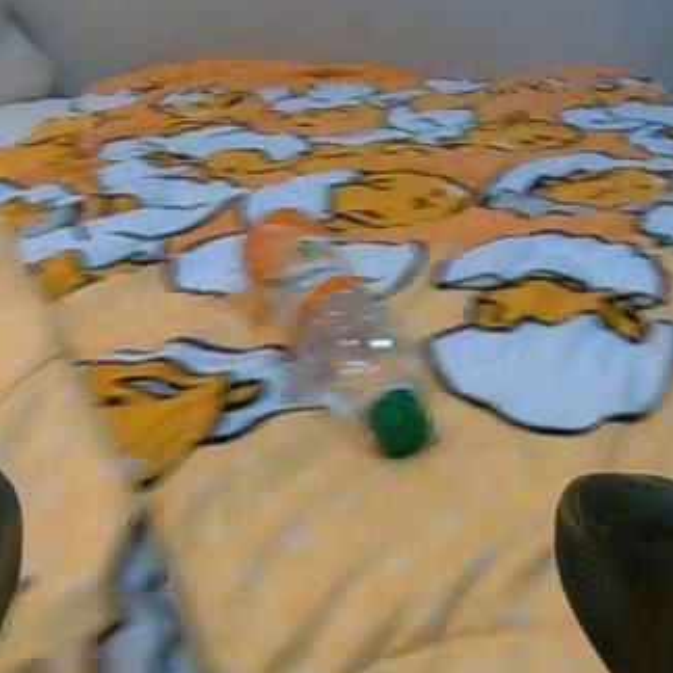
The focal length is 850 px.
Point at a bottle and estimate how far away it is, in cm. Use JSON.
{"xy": [352, 368], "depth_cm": 42.5}
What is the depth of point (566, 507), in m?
0.103
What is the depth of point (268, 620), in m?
0.298
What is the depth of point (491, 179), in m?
0.727
